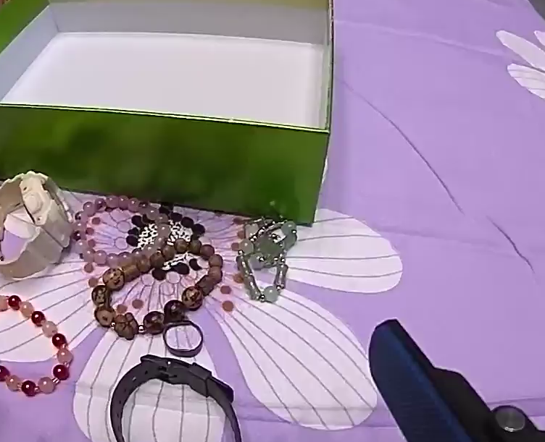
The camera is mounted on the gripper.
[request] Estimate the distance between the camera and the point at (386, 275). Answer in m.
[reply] 0.251 metres.
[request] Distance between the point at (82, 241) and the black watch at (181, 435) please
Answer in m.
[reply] 0.127 metres.
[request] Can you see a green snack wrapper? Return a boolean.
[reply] False
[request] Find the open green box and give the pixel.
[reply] (119, 157)
